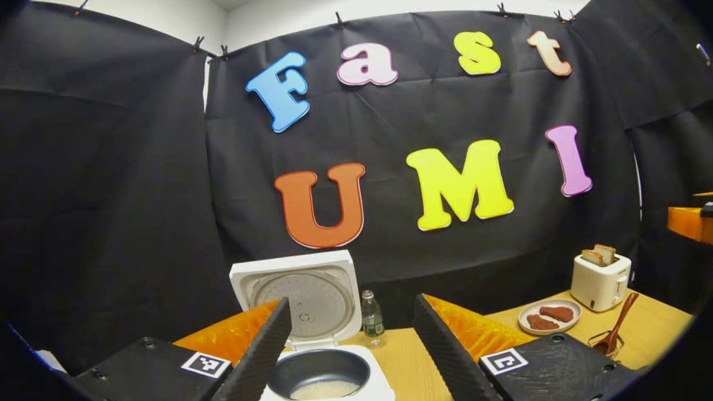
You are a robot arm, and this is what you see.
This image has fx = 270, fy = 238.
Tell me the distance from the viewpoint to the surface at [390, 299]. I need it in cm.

80.4

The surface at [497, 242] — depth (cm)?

78.1

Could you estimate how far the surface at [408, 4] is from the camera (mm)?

933

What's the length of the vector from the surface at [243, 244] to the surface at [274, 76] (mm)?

716

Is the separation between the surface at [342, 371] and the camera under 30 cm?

no

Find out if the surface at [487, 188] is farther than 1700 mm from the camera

no

